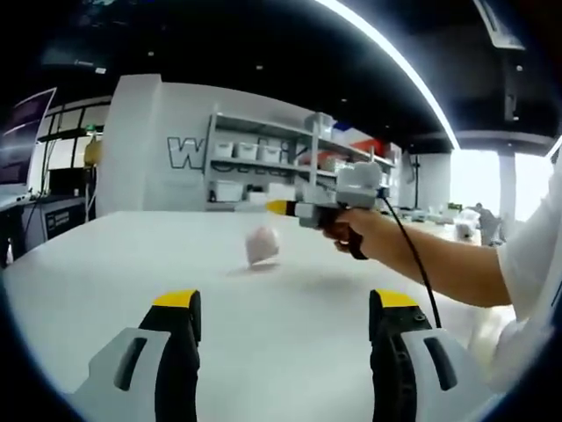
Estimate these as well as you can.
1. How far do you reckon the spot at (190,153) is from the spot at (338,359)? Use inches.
Approximately 112 in
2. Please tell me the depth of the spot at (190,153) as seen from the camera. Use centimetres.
Approximately 239 cm
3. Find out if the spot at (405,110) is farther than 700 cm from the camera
No
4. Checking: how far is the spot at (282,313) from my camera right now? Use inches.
Approximately 8 in
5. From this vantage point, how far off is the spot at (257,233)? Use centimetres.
Approximately 34 cm
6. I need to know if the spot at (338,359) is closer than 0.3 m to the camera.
Yes
